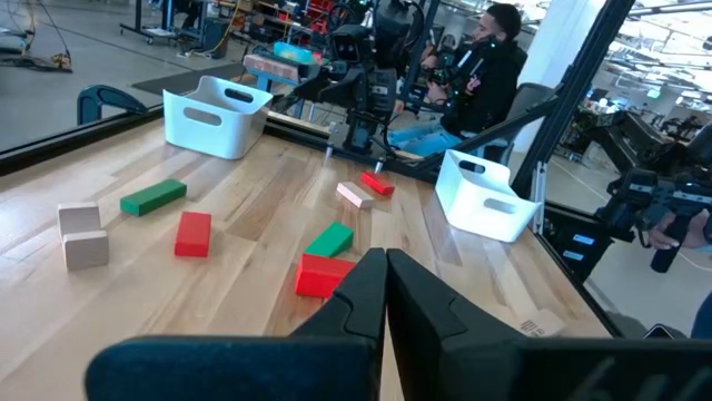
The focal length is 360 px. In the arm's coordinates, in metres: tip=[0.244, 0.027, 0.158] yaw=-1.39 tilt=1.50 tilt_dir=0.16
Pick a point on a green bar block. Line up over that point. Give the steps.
Green bar block: at (141, 202)
Spot straight below the gripper: below the image
Gap right in the image ≈ -0.213 m
Gap up in the image ≈ 0.265 m
Image right, in the arm's axes = (cos(yaw), sin(yaw)) = (cos(-1.39), sin(-1.39)) = (0.180, -0.984)
Image up, in the arm's axes = (-sin(yaw), cos(yaw)) = (0.984, 0.180)
Move = gap right × image right + gap up × image up = -0.213 × (0.180, -0.984) + 0.265 × (0.984, 0.180) = (0.222, 0.257) m
Target = tip + move = (0.244, 0.027) + (0.222, 0.257) = (0.466, 0.284) m
Length of the move = √(0.222² + 0.257²) = 0.340 m
Lined up to begin with (within 0.02 m)? 0.340 ≥ 0.02, so no
